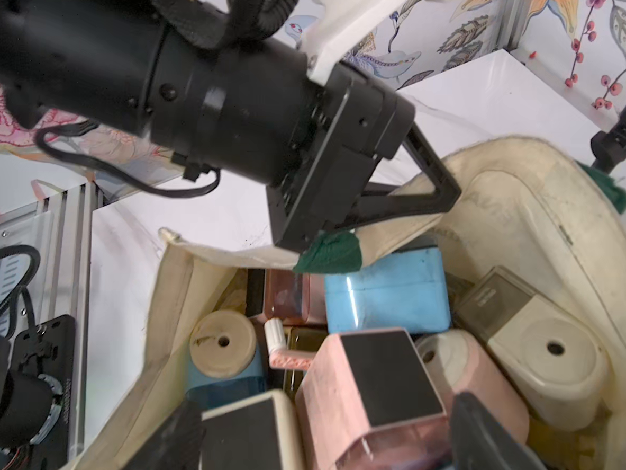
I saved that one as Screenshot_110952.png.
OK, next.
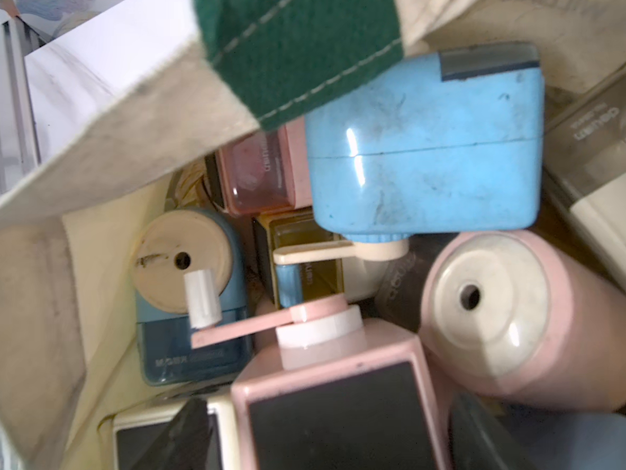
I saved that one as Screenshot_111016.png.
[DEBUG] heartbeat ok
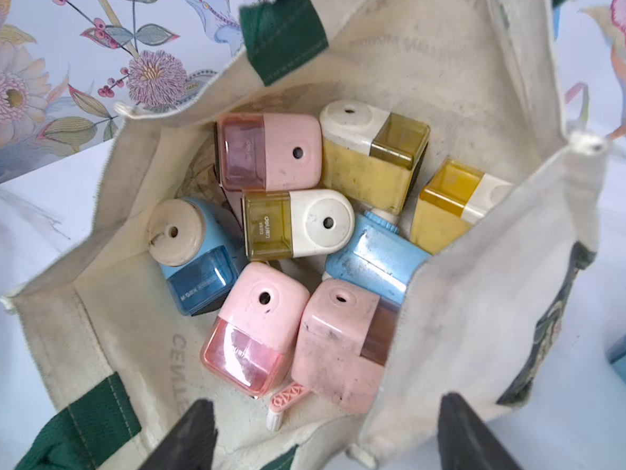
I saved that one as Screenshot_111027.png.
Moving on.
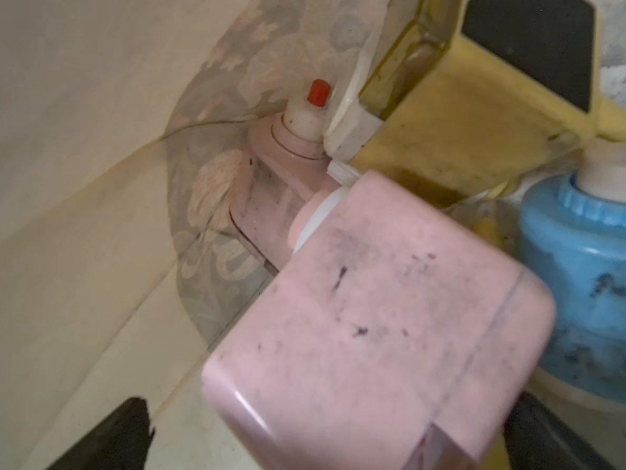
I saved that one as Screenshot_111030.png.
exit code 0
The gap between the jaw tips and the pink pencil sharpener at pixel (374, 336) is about 30 millimetres.
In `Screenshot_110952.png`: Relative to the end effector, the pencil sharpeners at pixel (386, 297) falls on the right.
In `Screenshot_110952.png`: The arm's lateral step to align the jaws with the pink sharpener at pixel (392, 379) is 33 millimetres to the right.
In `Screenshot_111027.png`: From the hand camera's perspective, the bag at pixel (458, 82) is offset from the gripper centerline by 60 millimetres up.
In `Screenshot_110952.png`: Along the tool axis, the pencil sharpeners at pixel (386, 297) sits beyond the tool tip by 108 millimetres.
